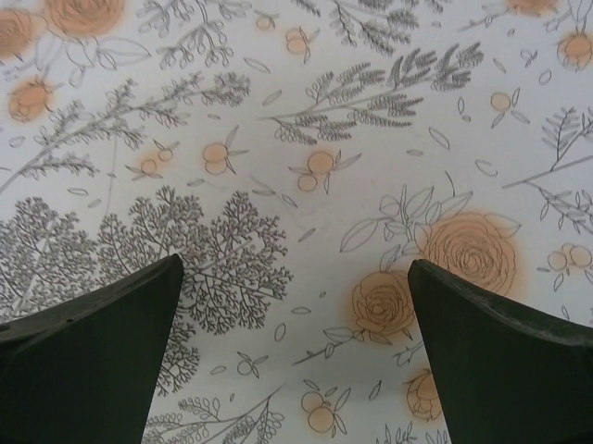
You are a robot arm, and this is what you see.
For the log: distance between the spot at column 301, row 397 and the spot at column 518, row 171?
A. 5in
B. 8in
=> A. 5in
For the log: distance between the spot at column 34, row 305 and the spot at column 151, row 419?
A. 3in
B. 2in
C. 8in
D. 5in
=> A. 3in
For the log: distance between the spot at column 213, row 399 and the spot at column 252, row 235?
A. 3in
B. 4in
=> A. 3in
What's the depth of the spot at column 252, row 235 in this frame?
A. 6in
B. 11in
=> A. 6in
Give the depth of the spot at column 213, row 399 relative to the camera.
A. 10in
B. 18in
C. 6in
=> C. 6in
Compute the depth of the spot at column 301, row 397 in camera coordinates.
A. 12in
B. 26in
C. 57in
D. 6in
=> D. 6in
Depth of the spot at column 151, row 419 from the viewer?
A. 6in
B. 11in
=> A. 6in
